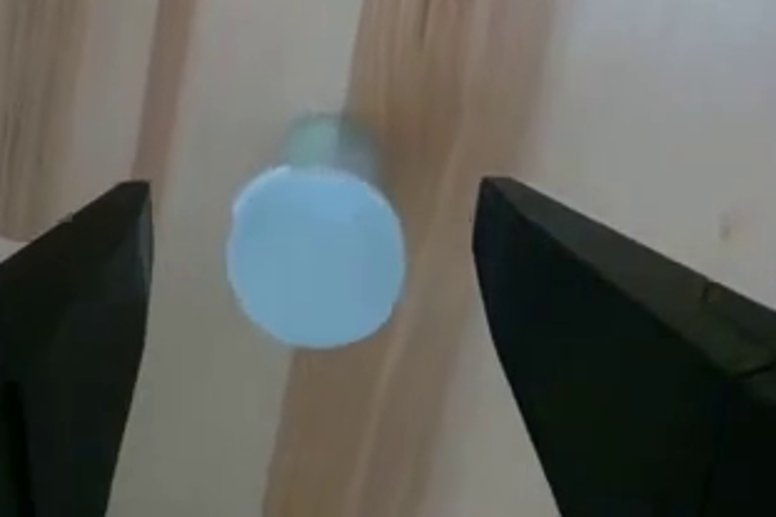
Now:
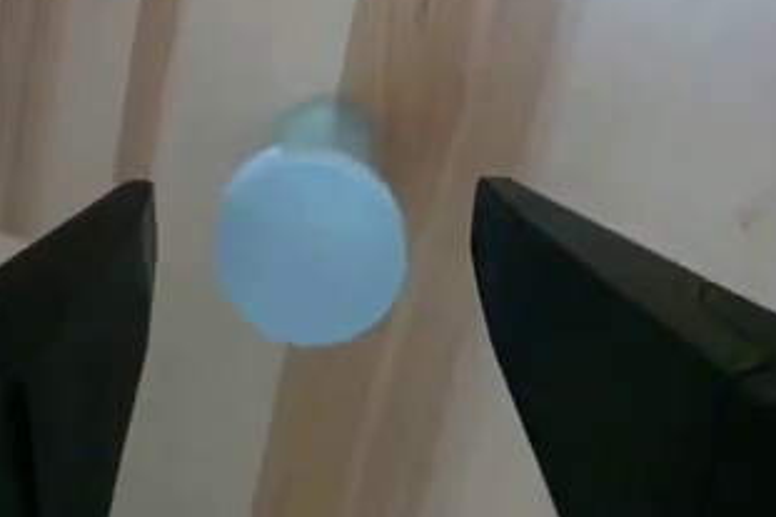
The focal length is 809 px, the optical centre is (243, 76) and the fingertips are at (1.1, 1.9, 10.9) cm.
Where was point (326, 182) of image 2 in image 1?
[330, 194]
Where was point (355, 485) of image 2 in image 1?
[360, 482]
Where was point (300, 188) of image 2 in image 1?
[306, 201]
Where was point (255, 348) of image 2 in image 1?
[263, 351]
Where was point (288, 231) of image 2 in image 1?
[295, 241]
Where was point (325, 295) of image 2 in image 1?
[330, 300]
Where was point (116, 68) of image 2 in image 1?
[132, 86]
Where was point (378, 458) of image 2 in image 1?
[381, 456]
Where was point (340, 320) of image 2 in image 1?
[344, 324]
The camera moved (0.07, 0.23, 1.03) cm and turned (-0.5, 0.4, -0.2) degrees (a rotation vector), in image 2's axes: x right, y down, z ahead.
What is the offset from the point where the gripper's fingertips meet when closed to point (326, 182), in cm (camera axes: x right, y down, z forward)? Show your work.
In image 1: (330, 194)
Lens distortion: small
Without the rotation = (330, 194) rotated by (0.5, -0.4, 0.2) degrees = (324, 187)
Disparity in y = 187 − 182 = 5 px, too small to triangulate
Depth ≈ 10.7 cm
Right of the camera = (x − centre x) × depth ÷ focal length = (326 − 243) × 10.7 ÷ 809 = 1.1 cm
Down from the camera = (y − centre y) × depth ÷ focal length = (182 − 76) × 10.7 ÷ 809 = 1.4 cm
From the fingertips = (right, down, depth) − fingertips = (1.1, 1.4, 10.7) − (1.1, 1.9, 10.9) = (0.0, -0.5, -0.2) cm
Between the fingers? yes
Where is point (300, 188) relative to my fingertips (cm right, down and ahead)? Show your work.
In image 1: (306, 201)
Lens distortion: small
Without the rotation = (306, 201) rotated by (0.5, -0.4, 0.2) degrees = (300, 194)
Disparity in y = 194 − 188 = 6 px, too small to triangulate
Depth ≈ 10.7 cm
Right of the camera = (x − centre x) × depth ÷ focal length = (300 − 243) × 10.7 ÷ 809 = 0.8 cm
Down from the camera = (y − centre y) × depth ÷ focal length = (188 − 76) × 10.7 ÷ 809 = 1.5 cm
From the fingertips = (right, down, depth) − fingertips = (0.8, 1.5, 10.7) − (1.1, 1.9, 10.9) = (-0.3, -0.4, -0.2) cm
Between the fingers? yes
